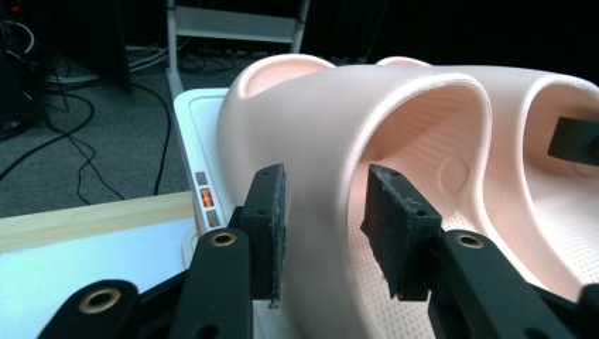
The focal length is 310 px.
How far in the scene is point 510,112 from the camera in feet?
0.45

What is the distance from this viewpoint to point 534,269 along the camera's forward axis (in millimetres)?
132

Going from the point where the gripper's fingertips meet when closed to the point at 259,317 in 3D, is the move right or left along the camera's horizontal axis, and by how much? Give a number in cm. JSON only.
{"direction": "left", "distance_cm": 2.2}

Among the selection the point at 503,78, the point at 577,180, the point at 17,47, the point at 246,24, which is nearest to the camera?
the point at 503,78

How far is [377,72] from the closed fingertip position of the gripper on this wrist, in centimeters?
5.0

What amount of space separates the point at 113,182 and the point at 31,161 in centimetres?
31.8

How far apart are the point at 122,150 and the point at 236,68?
1.02m

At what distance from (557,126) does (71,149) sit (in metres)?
1.53

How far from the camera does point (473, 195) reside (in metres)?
0.13

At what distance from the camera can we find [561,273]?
0.13 metres

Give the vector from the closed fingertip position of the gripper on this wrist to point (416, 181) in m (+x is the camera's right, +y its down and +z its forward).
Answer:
(0.050, -0.001, 0.042)

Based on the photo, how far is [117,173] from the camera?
122.1 centimetres

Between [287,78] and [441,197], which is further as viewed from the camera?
[287,78]

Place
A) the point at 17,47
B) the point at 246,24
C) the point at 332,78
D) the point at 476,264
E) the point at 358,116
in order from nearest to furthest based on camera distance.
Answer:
the point at 476,264, the point at 358,116, the point at 332,78, the point at 17,47, the point at 246,24

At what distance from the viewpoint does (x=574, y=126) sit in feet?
0.54

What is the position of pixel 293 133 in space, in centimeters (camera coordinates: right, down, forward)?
(-0.2, -1.4, 11.6)

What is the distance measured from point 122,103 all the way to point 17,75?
1.334 ft

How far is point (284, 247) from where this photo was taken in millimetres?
92

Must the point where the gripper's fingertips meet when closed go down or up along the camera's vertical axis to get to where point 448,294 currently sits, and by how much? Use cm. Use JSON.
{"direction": "down", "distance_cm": 2.0}

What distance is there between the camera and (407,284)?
75 mm

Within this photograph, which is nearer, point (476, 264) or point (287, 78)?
point (476, 264)

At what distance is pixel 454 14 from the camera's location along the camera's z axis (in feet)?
4.12

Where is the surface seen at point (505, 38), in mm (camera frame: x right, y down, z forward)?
(756, -482, 1118)

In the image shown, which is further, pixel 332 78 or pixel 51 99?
pixel 51 99

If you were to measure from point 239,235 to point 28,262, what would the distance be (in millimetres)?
310

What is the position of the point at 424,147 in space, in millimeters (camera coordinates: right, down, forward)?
(63, -11, 153)
